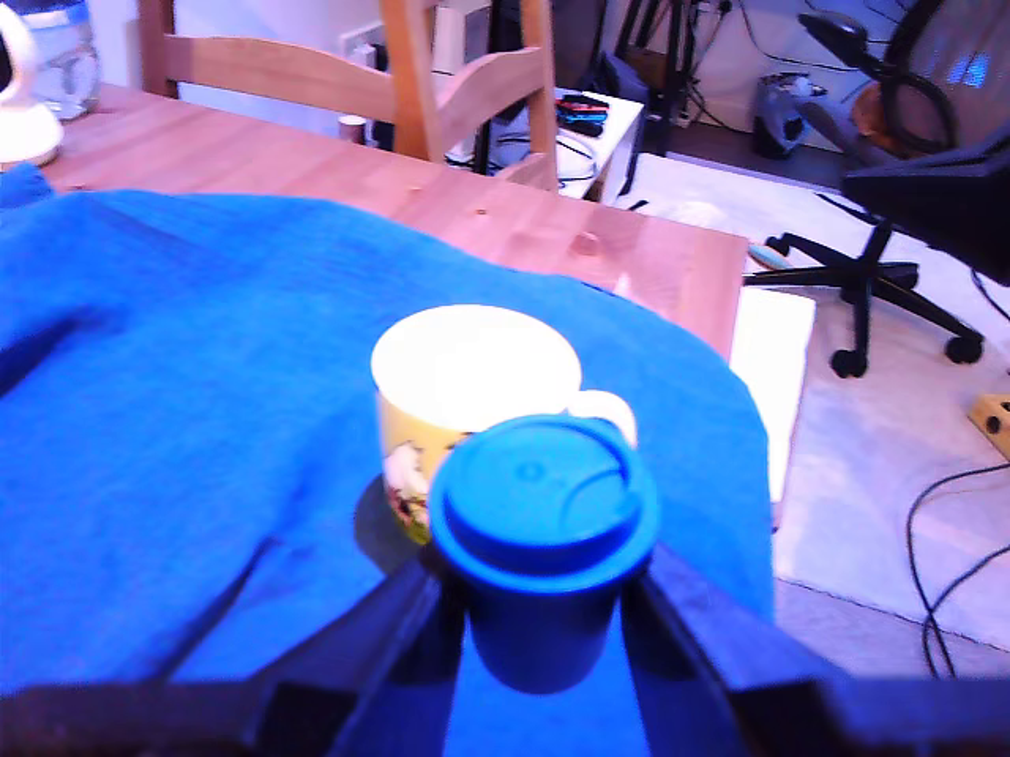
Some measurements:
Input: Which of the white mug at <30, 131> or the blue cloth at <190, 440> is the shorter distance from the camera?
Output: The blue cloth
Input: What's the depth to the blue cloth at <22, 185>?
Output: 44.1 cm
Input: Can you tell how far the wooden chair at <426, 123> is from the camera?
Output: 68.4 cm
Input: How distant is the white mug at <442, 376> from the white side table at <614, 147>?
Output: 158.5 cm
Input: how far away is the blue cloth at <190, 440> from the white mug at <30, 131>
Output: 35.8 cm
